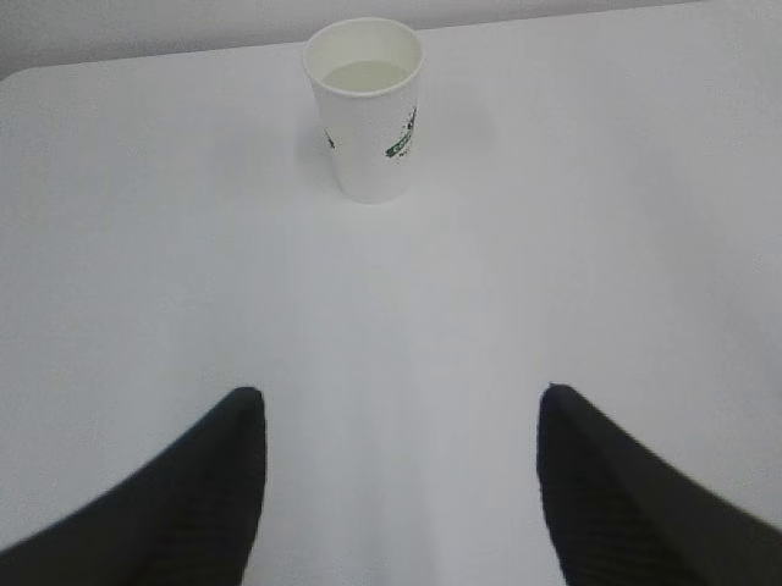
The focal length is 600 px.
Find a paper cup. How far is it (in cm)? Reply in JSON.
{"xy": [364, 108], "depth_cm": 39.3}
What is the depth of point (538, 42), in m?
0.605
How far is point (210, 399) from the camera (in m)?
0.376
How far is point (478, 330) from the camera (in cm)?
40.1
